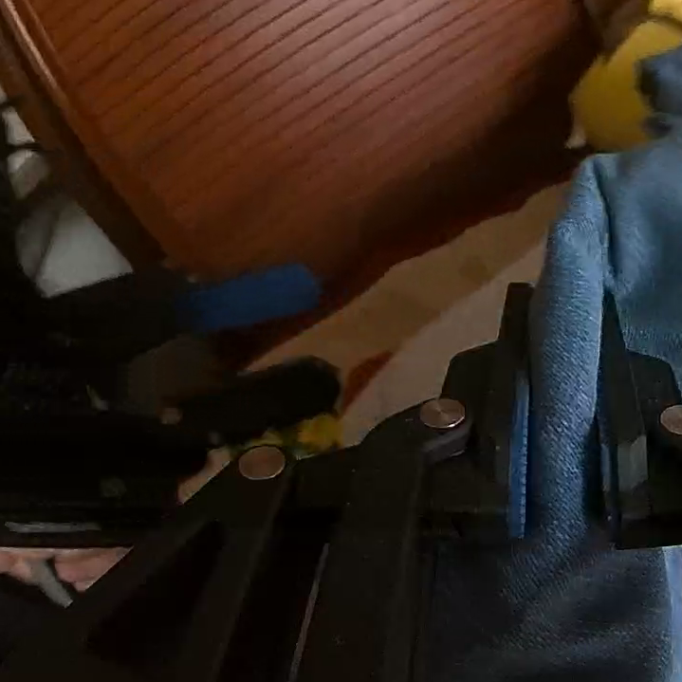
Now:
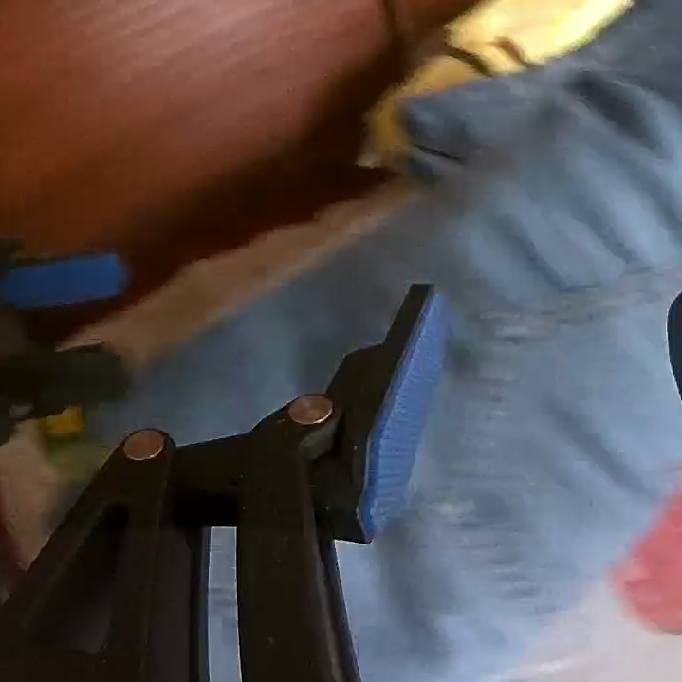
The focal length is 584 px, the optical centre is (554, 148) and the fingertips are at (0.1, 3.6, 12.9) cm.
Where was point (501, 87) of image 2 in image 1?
out of view
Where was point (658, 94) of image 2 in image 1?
out of view
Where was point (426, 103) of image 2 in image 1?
[665, 61]
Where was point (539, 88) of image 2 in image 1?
out of view
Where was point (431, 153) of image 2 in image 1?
[673, 113]
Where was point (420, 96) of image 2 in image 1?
[650, 58]
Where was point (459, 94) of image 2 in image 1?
out of view
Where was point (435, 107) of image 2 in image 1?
[677, 64]
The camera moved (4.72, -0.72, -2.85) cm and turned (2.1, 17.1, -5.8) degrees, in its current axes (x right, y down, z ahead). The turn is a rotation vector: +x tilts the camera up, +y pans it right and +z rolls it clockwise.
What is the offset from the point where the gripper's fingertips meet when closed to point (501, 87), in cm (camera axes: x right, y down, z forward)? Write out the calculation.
Match in image 1: out of view, so can't triangulate
Depth ≈ 37.7 cm
Right of the camera = (x - centre x) · depth / focal length = (501 - 554) · 37.7 / 584 = -3.4 cm
Down from the camera = (y - centre y) · depth / focal length = (87 - 148) · 37.7 / 584 = -3.9 cm
Offset = (right, down, depth) - fingertips = (-3.4, -3.9, 37.7) - (0.1, 3.6, 12.9) = (-3.5, -7.5, 24.8) cm
Between the fingers? no
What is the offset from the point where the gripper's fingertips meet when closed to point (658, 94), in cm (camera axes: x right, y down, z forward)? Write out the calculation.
Match in image 1: out of view, so can't triangulate
Depth ≈ 37.1 cm
Right of the camera = (x - centre x) · depth / focal length = (658 - 554) · 37.1 / 584 = 6.6 cm
Down from the camera = (y - centre y) · depth / focal length = (94 - 148) · 37.1 / 584 = -3.4 cm
Offset = (right, down, depth) - fingertips = (6.6, -3.4, 37.1) - (0.1, 3.6, 12.9) = (6.5, -7.0, 24.2) cm
Between the fingers? no
